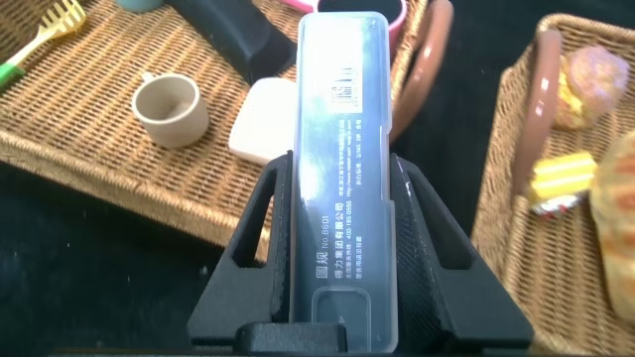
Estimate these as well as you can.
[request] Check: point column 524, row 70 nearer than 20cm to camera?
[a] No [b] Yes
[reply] [a] No
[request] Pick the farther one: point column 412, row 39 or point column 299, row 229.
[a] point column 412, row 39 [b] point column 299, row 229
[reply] [a] point column 412, row 39
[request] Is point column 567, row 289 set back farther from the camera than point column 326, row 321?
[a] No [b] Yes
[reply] [b] Yes
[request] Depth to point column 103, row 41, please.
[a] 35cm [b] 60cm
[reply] [a] 35cm
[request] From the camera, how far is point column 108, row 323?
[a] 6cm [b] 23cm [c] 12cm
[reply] [b] 23cm
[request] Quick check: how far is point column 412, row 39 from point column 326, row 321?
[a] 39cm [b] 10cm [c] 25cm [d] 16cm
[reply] [c] 25cm
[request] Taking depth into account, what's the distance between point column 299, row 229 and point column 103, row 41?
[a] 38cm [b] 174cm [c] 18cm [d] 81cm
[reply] [a] 38cm
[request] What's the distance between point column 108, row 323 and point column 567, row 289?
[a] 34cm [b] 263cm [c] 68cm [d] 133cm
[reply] [a] 34cm
